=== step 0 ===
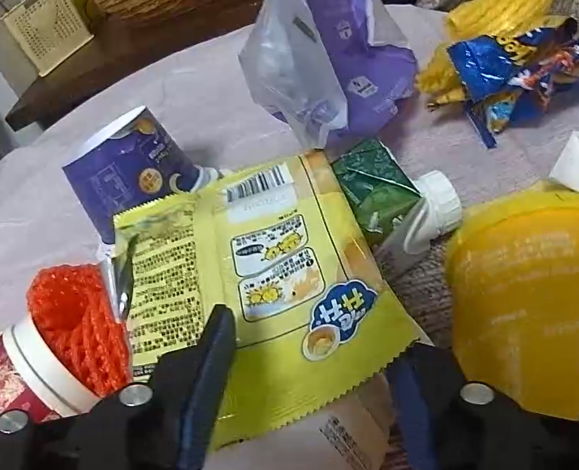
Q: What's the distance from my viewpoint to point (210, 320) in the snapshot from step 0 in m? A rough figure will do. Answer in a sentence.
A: Its depth is about 0.11 m.
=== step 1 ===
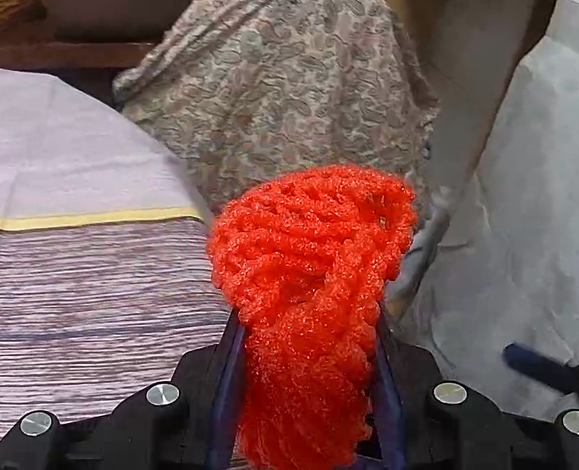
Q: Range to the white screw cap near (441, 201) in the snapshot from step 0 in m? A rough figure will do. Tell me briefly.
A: Close to 0.17 m.
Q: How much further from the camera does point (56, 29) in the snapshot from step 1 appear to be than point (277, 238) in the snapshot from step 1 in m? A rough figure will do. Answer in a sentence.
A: Depth difference is 0.38 m.
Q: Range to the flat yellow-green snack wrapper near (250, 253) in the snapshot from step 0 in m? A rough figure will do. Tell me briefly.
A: 0.15 m.
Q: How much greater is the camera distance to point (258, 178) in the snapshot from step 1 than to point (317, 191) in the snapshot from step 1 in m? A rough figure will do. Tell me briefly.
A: Roughly 0.56 m.
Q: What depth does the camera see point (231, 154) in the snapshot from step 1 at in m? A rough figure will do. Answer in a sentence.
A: I'd say 0.68 m.
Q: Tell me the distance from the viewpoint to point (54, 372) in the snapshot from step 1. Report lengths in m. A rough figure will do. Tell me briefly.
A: Estimated at 0.18 m.
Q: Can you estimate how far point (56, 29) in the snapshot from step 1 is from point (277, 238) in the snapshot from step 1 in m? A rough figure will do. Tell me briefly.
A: About 0.59 m.
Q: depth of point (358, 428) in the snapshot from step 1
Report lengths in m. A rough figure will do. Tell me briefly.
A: 0.11 m or so.
